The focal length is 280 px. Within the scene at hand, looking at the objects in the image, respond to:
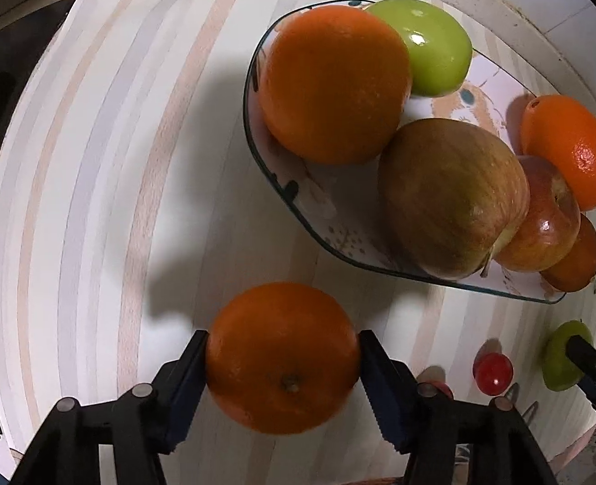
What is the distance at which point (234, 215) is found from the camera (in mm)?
130

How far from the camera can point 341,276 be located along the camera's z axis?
0.14 metres

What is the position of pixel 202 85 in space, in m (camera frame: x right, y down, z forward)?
(-0.050, -0.087, 0.130)

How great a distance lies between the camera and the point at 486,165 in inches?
2.89

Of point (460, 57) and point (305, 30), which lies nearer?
point (305, 30)

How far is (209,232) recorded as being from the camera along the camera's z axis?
12.8 cm

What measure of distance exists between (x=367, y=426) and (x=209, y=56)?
0.23 metres

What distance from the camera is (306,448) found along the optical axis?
130 millimetres

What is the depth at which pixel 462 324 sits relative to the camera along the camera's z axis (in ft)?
0.48

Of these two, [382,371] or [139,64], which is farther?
[139,64]

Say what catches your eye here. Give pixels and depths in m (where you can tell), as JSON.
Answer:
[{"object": "red apple", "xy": [546, 221]}, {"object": "reddish-brown apple", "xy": [453, 198], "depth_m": 0.077}, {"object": "glass fruit bowl", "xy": [266, 171]}, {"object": "striped bench", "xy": [98, 180], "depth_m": 0.120}, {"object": "green apple", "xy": [430, 45], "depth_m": 0.092}]

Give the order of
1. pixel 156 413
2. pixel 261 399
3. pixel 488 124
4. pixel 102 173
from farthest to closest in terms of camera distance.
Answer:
1. pixel 488 124
2. pixel 102 173
3. pixel 261 399
4. pixel 156 413

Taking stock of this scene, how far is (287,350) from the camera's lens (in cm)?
8.5

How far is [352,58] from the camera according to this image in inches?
2.84

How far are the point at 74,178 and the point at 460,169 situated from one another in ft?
0.59

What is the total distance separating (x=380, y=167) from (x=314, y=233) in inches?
1.43

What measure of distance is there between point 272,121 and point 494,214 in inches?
3.29

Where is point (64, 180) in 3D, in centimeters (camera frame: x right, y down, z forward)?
(-13.3, -3.9, 11.6)
